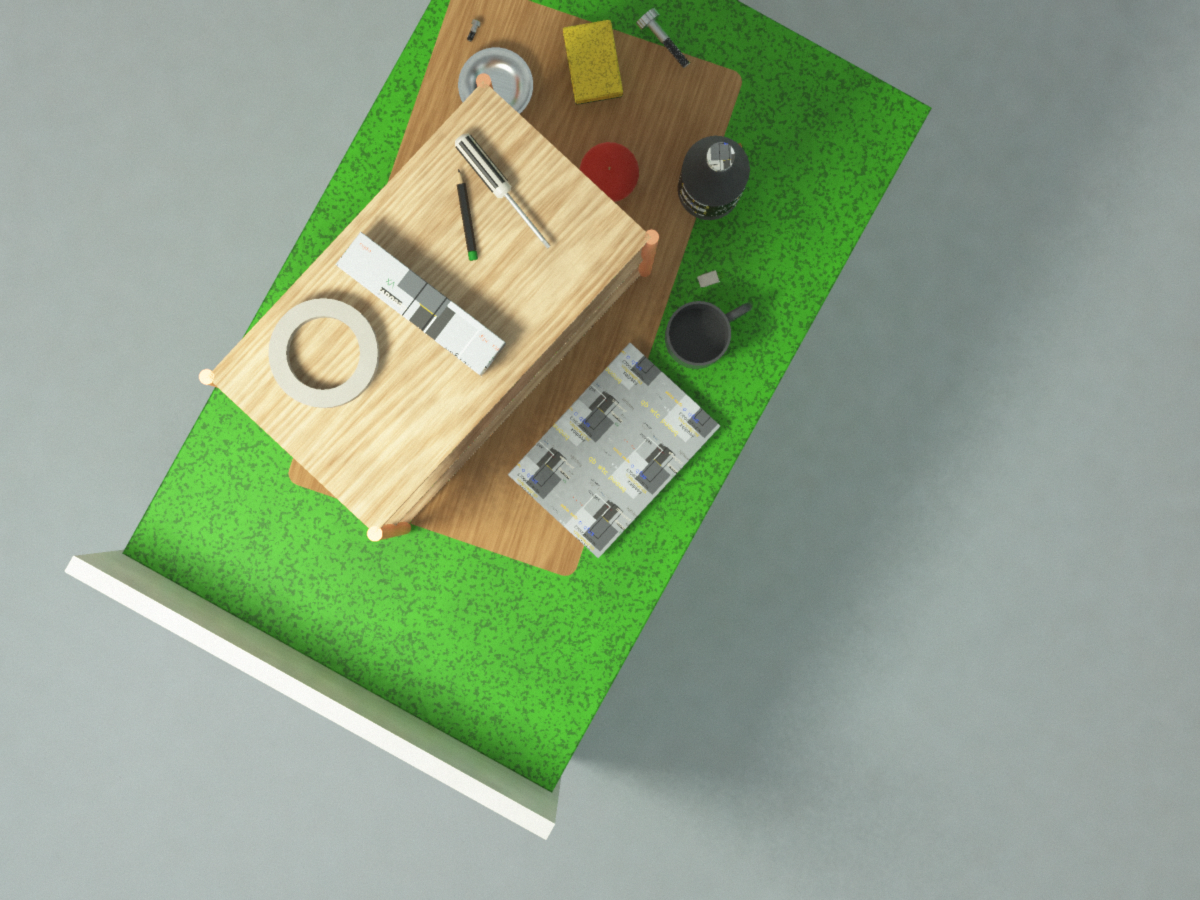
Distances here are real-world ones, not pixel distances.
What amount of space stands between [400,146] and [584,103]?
0.227 meters

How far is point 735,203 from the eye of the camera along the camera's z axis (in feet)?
9.847

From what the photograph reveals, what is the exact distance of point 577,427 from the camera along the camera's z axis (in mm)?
3046

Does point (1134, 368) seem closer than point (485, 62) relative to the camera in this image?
No

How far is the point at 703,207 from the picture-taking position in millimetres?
2953

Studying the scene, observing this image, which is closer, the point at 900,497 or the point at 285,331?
the point at 285,331

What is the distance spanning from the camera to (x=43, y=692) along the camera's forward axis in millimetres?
3738

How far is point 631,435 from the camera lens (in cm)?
304.6

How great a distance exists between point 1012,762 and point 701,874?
0.481m

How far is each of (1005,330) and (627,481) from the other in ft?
3.024

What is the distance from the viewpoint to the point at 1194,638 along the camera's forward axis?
12.268 ft

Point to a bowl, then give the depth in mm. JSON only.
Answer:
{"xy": [502, 74], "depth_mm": 3074}

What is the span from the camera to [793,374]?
12.288ft

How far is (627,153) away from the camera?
9.922 ft

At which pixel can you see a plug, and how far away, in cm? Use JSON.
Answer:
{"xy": [709, 278], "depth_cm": 306.9}

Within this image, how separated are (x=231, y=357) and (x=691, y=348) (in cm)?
63.7

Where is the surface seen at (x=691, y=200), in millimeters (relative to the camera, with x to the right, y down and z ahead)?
(105, -287, 2953)

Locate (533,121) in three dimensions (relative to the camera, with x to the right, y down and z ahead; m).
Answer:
(-0.080, -0.394, 3.078)

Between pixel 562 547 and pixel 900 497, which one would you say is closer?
pixel 562 547
